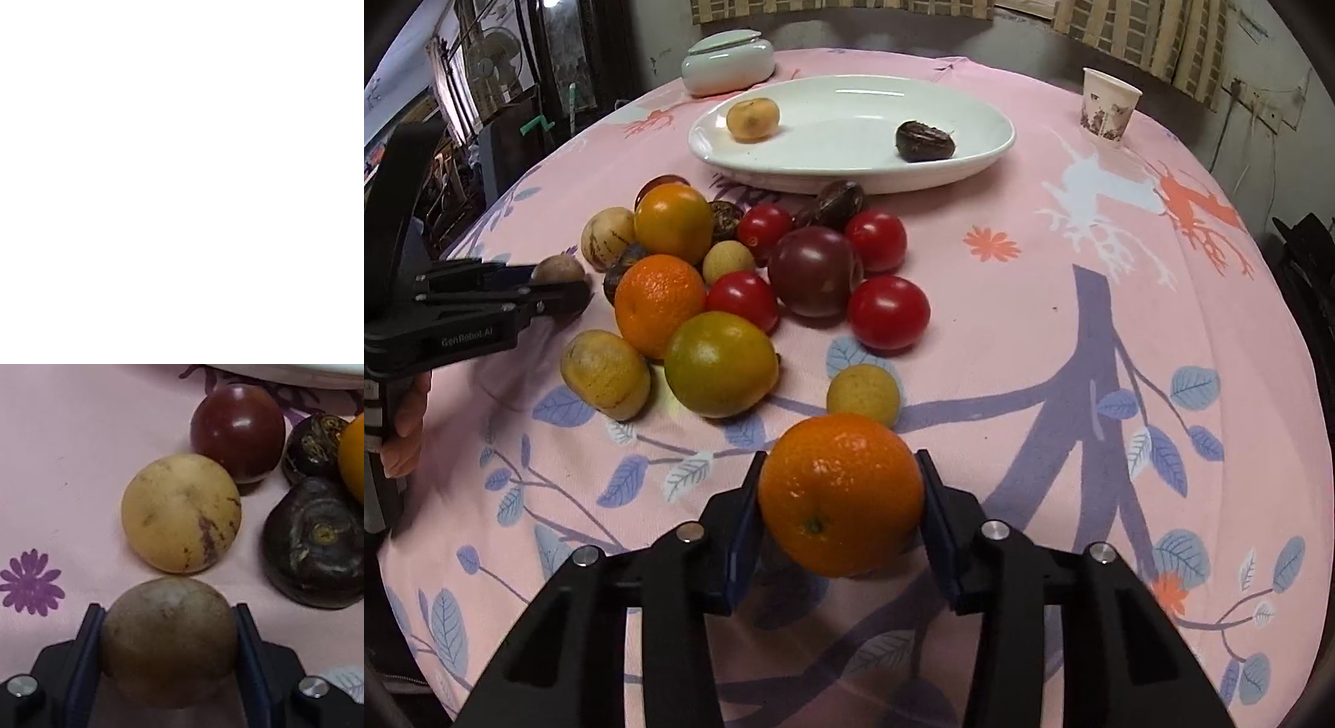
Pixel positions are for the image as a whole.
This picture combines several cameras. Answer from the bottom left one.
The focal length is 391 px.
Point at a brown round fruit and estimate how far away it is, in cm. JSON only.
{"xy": [168, 641], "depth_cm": 9.6}
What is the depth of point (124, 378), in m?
0.201
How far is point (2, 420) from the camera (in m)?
0.182
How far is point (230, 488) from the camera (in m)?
0.130
